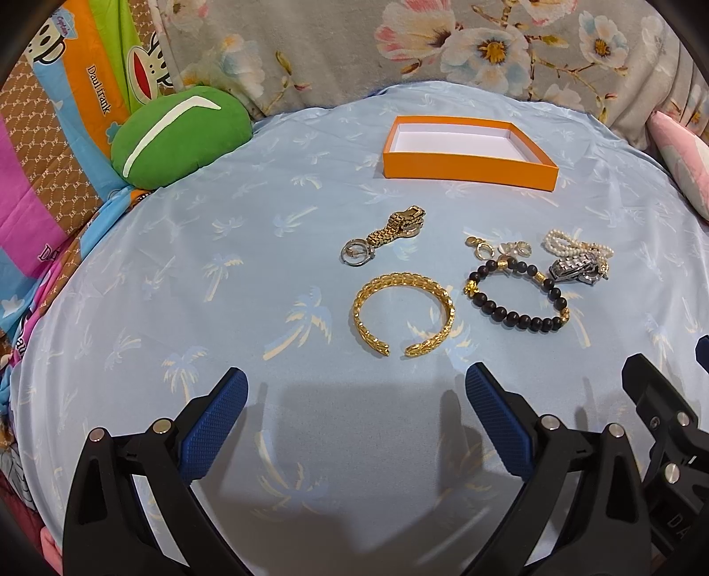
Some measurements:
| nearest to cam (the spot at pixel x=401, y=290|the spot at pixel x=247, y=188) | spot at pixel x=401, y=290 |
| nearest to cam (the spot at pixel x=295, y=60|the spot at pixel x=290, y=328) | spot at pixel x=290, y=328 |
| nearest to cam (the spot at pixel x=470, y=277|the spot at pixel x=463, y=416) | spot at pixel x=463, y=416 |
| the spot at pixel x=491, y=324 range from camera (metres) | 0.146 |
